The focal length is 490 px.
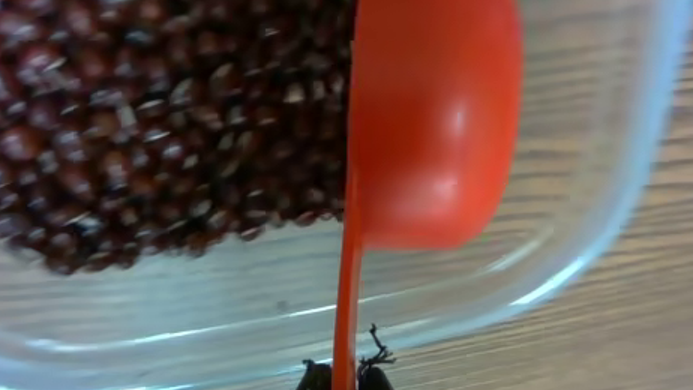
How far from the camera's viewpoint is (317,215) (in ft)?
0.463

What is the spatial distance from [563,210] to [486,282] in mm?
44

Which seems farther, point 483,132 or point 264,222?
point 264,222

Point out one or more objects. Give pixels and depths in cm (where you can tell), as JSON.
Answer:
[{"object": "red scoop", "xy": [429, 111], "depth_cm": 9.4}, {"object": "clear tub", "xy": [602, 230]}, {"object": "beans", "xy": [138, 111], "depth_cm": 11.4}]

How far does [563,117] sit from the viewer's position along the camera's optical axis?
17.5 cm

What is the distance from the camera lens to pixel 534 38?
160 mm

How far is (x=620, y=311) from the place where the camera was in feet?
0.764

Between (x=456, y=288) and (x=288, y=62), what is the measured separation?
127 mm

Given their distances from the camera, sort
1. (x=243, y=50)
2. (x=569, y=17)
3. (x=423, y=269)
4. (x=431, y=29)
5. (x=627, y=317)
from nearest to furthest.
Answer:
(x=431, y=29), (x=243, y=50), (x=569, y=17), (x=423, y=269), (x=627, y=317)

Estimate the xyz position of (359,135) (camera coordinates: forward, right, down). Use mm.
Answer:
(96, 3, -11)

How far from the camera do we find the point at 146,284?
0.180m

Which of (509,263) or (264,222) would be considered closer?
(264,222)

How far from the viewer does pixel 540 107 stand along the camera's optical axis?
0.564 ft

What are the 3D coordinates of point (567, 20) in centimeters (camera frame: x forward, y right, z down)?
(15.8, 7.2, -5.7)

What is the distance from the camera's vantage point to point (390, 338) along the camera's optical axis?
215 millimetres

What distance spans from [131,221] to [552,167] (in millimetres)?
148

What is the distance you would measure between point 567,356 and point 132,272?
0.209 meters

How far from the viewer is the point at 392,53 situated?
0.094 meters
